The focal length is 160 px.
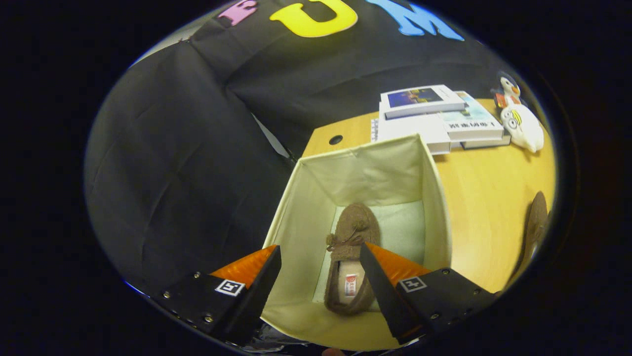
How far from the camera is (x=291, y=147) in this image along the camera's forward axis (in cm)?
94.1

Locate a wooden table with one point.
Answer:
(489, 198)

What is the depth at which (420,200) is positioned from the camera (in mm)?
262

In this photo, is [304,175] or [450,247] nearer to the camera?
[450,247]

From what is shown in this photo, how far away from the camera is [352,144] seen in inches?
19.67

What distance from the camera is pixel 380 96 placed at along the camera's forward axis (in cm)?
55.1

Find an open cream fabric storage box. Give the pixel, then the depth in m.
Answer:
[437, 198], 0.132 m

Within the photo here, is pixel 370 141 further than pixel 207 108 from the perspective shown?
No

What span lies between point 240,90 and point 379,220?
0.894 m

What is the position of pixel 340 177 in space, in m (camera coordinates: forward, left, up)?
(0.271, -0.034, 0.013)

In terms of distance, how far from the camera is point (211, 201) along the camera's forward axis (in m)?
0.591

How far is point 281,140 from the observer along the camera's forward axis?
0.913 metres

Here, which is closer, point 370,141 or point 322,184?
point 322,184

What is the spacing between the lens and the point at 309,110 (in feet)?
2.288

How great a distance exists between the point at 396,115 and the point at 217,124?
0.730m

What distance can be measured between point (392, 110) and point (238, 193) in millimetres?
725

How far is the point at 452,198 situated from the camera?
0.232 m

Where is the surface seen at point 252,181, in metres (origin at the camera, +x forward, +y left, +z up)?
(0.760, 0.339, 0.015)

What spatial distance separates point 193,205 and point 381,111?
0.790 m
